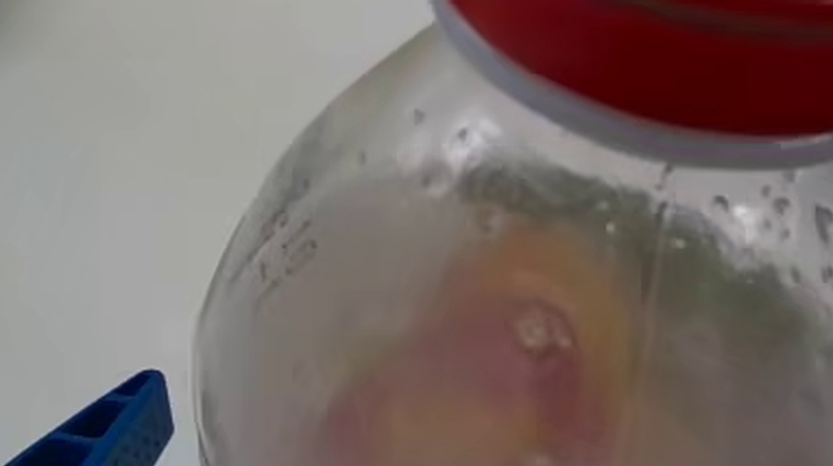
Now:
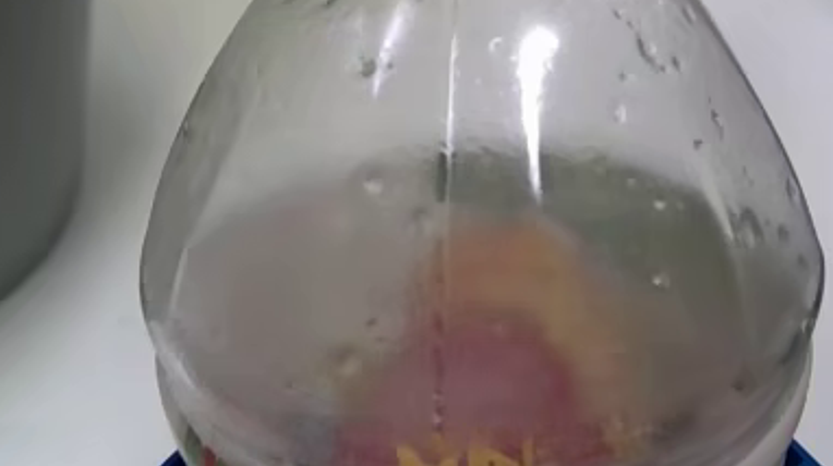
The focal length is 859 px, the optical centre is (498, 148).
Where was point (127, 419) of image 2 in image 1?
out of view
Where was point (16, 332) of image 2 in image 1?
out of view
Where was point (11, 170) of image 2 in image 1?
out of view
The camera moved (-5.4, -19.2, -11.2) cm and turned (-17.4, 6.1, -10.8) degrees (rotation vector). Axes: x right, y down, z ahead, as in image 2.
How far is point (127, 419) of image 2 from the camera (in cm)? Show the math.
Same point in image 1: out of view, so can't triangulate
Depth ≈ 34.0 cm
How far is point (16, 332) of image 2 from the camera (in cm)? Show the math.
Same point in image 1: out of view, so can't triangulate
Depth ≈ 34.2 cm
